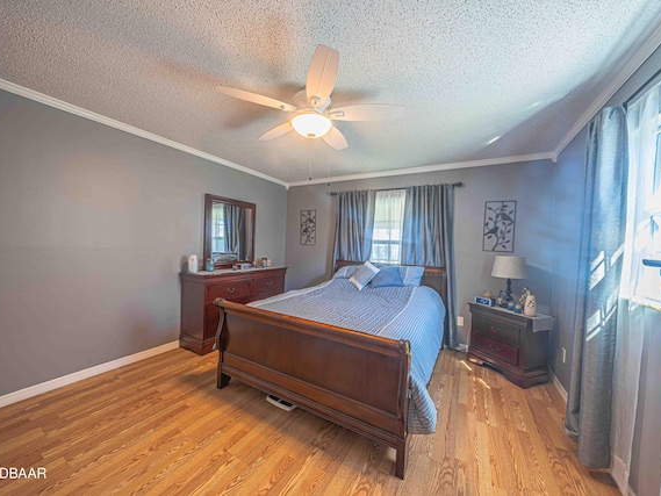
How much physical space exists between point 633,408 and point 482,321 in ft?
5.11

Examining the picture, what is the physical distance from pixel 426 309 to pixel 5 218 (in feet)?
11.9

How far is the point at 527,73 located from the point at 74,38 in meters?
2.75

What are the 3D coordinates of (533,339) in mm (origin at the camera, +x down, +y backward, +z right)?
(900, -2573, 1979)

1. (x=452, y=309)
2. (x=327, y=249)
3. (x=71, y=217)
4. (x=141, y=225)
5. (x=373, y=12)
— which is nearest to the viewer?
(x=373, y=12)

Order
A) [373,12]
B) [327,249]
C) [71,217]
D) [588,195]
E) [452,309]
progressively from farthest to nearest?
[327,249], [452,309], [71,217], [588,195], [373,12]

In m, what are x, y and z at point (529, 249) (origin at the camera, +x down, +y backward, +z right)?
(0.02, -3.10, 2.33)

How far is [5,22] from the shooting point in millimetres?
1352

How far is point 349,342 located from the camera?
1.65m

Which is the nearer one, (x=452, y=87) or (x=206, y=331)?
(x=452, y=87)

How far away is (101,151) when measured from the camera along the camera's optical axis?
7.96ft

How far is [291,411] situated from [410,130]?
8.89ft

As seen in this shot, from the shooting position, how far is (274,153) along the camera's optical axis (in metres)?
3.30

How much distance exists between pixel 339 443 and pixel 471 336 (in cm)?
209

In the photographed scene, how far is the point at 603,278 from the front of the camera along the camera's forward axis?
153 centimetres

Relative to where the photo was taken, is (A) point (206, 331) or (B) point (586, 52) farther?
(A) point (206, 331)

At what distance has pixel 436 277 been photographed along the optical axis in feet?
11.5

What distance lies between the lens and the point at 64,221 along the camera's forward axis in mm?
2209

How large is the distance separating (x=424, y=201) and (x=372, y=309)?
1.87 metres

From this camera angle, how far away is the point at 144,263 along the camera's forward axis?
279 cm

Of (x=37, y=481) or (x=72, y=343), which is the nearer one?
(x=37, y=481)

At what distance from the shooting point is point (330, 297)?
2912 mm

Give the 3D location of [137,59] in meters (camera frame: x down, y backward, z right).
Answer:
(-1.20, -1.63, -1.24)
